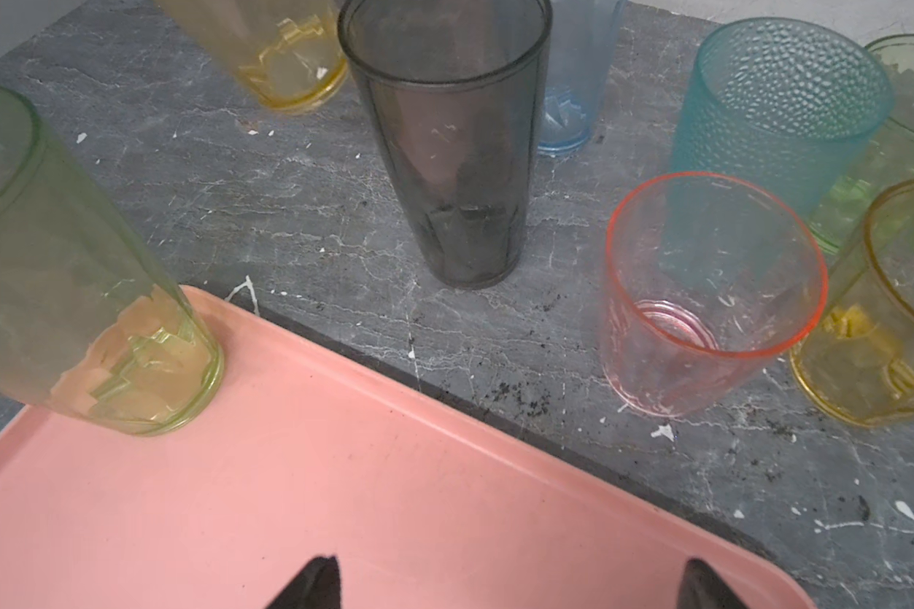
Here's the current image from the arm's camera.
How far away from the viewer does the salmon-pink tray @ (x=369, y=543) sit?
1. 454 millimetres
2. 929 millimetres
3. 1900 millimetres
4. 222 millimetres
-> 4
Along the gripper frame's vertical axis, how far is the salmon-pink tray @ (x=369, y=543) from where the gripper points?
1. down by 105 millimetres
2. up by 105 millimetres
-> 1
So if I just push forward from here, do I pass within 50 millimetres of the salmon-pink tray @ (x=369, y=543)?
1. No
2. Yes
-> 1
